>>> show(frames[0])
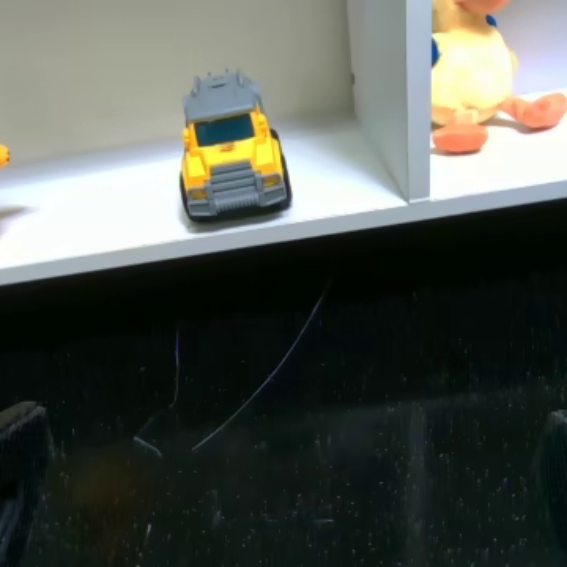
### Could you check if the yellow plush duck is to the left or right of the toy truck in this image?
Right

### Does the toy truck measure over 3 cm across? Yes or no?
Yes

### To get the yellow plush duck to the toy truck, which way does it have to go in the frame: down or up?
Down

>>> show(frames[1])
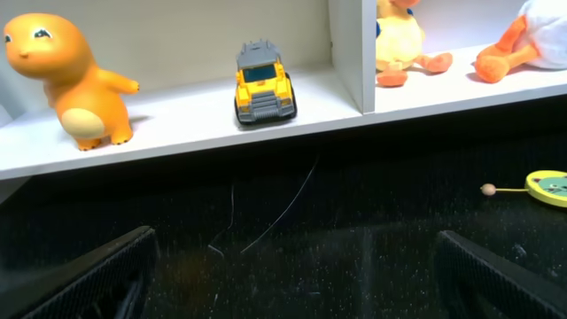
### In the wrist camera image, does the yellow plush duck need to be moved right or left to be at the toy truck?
Left

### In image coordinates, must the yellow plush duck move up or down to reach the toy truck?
Down

